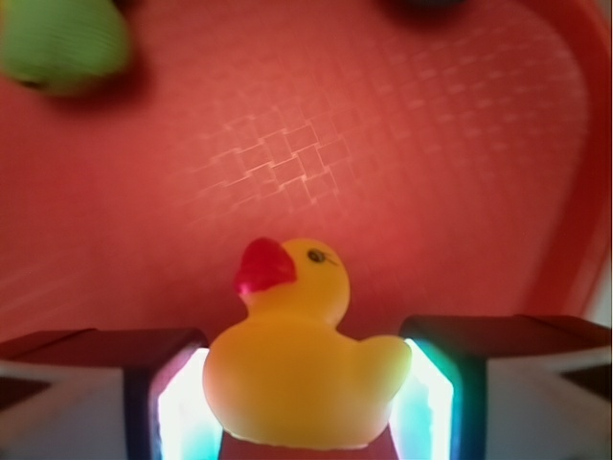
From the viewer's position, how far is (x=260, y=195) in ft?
0.337

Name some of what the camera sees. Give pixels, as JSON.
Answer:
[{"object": "yellow duck", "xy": [296, 369]}]

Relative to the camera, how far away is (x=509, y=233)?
0.364ft

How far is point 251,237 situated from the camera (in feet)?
0.341

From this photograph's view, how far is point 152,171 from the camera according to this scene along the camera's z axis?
9.9 cm

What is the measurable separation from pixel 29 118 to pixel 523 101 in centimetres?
16.9

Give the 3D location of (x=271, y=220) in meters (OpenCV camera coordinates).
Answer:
(-0.006, -0.004, 0.104)

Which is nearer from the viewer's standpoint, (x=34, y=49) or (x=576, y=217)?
(x=34, y=49)

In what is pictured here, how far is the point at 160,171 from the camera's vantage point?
100 millimetres

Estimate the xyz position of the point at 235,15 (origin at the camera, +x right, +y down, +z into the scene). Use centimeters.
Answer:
(-1.8, -6.9, 9.6)

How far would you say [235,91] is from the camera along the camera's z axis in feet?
0.324

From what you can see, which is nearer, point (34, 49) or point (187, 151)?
point (34, 49)

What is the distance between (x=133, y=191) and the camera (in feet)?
0.327

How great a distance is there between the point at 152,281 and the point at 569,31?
173mm

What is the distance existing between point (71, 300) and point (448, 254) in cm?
13.0

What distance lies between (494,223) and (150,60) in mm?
128

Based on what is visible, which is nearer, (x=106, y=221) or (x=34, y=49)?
(x=34, y=49)

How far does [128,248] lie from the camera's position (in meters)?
0.101
